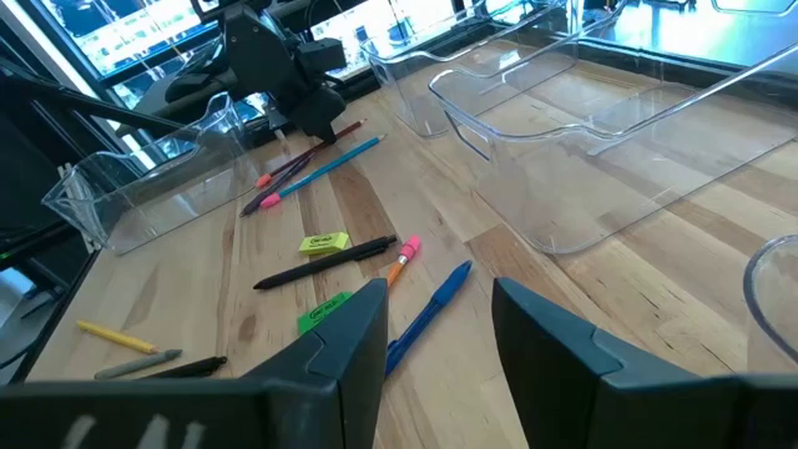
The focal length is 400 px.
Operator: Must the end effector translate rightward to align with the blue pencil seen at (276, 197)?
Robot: nope
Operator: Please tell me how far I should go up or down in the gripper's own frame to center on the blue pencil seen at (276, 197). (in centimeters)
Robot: 9.2 centimetres down
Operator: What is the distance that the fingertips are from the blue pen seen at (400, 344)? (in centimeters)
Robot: 17.5 centimetres
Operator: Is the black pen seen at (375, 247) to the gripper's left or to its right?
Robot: left
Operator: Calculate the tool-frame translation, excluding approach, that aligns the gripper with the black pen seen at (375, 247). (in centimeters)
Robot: 3.9 centimetres left, 9.1 centimetres down
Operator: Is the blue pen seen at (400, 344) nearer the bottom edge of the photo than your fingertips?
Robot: yep
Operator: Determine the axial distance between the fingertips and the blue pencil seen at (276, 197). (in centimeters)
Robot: 39.6 centimetres
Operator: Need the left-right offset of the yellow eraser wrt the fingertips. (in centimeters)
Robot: 9.4 centimetres left
